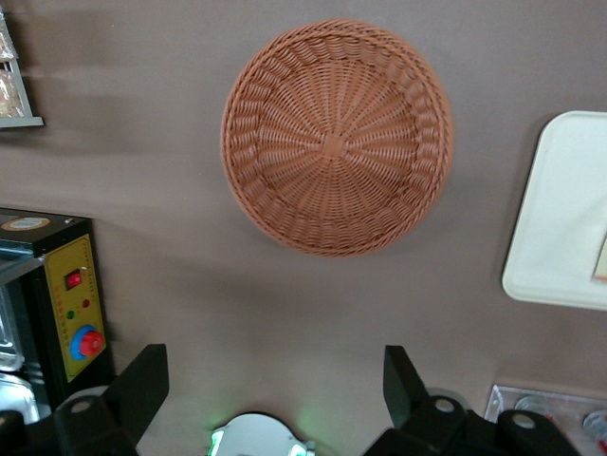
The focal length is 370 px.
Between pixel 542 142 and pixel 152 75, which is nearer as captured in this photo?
pixel 542 142

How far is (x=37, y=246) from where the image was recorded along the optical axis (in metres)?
0.510

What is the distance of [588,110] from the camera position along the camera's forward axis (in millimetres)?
456

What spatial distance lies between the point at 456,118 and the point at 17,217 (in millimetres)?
685

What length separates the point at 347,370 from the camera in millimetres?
643

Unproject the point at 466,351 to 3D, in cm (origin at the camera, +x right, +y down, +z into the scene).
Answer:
(26.0, 19.3, 59.6)

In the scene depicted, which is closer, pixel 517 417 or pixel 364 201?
pixel 517 417

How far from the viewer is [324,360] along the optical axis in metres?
0.643

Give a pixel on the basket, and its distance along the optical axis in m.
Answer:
(337, 138), 0.500 m

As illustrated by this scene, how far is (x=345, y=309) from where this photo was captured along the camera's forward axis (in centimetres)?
60.3

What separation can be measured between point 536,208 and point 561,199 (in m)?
0.033

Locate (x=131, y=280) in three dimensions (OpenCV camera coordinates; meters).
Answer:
(-0.308, 0.084, 0.646)

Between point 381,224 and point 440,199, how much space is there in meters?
0.093

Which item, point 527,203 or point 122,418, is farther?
point 527,203

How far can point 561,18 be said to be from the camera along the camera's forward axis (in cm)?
42.9

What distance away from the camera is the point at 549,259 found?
0.523 m

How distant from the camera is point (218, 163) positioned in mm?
551

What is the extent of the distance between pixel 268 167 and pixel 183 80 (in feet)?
0.561
